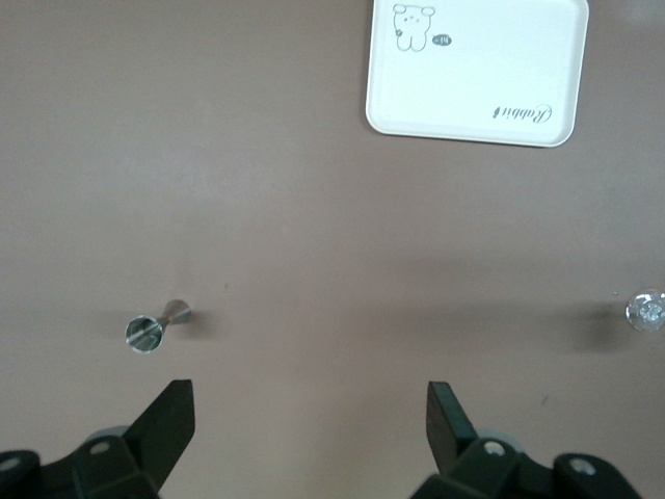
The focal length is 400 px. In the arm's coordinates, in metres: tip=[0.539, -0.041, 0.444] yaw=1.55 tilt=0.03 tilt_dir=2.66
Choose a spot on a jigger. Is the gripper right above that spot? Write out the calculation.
Jigger: pixel (157, 323)
Where the gripper would land: (326, 276)
Gap right in the image ≈ -0.218 m
Gap up in the image ≈ -0.047 m
Image right, in the arm's axes = (cos(yaw), sin(yaw)) = (cos(1.55), sin(1.55)) = (0.021, 1.000)
Image up, in the arm's axes = (-sin(yaw), cos(yaw)) = (-1.000, 0.021)
Move = gap right × image right + gap up × image up = -0.218 × (0.021, 1.000) + (-0.047) × (-1.000, 0.021) = (0.042, -0.219) m
Target = tip + move = (0.539, -0.041) + (0.042, -0.219) = (0.581, -0.260) m
Distance to move = √(0.042² + (-0.219)²) = 0.223 m
Lined up (within 0.02 m)? 0.223 ≥ 0.02, so no
